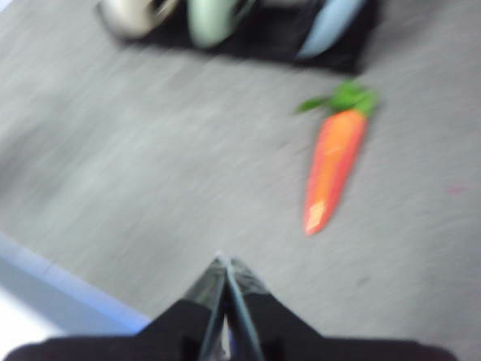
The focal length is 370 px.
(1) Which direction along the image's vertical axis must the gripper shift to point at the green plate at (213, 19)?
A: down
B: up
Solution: B: up
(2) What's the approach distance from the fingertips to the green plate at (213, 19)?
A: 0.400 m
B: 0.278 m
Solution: A: 0.400 m
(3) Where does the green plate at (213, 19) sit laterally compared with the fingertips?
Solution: 0.016 m to the left.
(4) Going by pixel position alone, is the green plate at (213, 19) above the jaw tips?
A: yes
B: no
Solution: A: yes
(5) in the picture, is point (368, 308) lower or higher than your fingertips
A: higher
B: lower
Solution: B: lower
